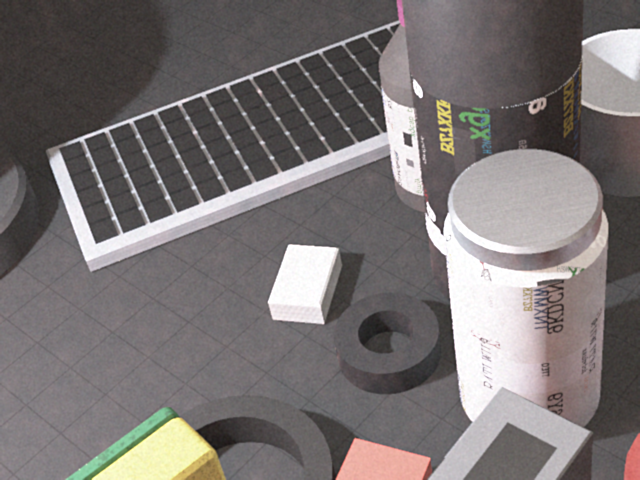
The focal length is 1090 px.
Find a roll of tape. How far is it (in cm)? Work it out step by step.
Location: (396, 364)
Endpoints: (336, 349), (439, 337)
Apparent size = √((439 - 336)² + (349 - 337)²) = 104 px
Physical size ≈ 5.8 cm
Distance = focal length × physical size / apparent size = 1090 × 5.8 / 104 = 60.8 cm
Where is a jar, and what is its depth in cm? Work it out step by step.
Location: (528, 281)
Endpoints: (449, 282), (604, 290)
Apparent size = √((604 - 449)² + (290 - 282)²) = 155 px
Physical size ≈ 7.2 cm
Distance = focal length × physical size / apparent size = 1090 × 7.2 / 155 = 50.6 cm
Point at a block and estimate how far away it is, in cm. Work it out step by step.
Location: (305, 284)
Endpoints: (278, 275), (333, 292)
Apparent size = √((333 - 278)² + (292 - 275)²) = 58 px
Physical size ≈ 3.5 cm
Distance = focal length × physical size / apparent size = 1090 × 3.5 / 58 = 65.8 cm
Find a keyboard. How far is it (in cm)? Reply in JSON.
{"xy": [225, 150], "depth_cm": 75.6}
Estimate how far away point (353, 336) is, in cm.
61.6
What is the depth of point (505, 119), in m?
0.530
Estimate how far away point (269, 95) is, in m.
0.793
